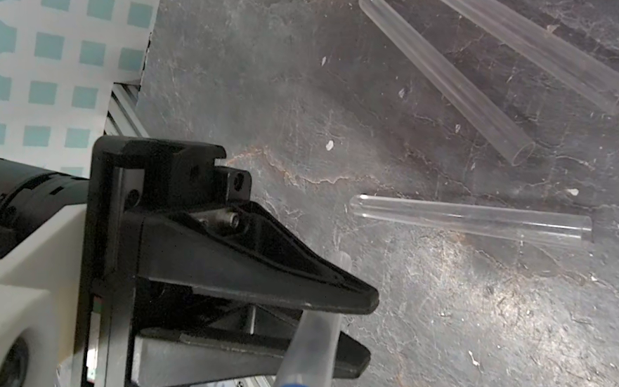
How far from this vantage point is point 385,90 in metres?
0.308

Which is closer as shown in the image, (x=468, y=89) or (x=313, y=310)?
(x=313, y=310)

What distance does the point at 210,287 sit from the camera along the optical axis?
163 millimetres

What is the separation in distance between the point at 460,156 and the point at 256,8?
241 millimetres

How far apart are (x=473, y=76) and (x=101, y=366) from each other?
0.723ft

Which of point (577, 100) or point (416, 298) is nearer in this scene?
point (577, 100)

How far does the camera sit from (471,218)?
26.0 cm

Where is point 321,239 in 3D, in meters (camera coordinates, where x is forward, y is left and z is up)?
(0.358, -0.010, -0.032)

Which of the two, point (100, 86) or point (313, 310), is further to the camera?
point (100, 86)

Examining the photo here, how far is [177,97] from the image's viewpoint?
20.98 inches

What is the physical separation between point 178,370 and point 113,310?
0.096 ft

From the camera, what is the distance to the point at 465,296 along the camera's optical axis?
0.869 feet

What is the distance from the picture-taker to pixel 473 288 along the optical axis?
261mm

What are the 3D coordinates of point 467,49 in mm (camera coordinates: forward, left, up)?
(261, -91, 77)

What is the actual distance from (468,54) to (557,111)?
6.0 cm

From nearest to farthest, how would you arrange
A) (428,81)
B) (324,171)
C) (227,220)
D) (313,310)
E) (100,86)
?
1. (313,310)
2. (227,220)
3. (428,81)
4. (324,171)
5. (100,86)

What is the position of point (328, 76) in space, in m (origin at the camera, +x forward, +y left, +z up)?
(0.348, -0.015, 0.081)

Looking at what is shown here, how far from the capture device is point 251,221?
0.201m

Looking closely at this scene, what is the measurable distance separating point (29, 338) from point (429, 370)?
0.228 metres

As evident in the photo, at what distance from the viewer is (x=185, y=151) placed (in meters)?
0.195

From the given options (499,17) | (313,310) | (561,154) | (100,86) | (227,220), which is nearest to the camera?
(313,310)

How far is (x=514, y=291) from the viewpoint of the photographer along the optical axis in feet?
0.797

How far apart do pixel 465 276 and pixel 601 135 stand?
0.327 ft
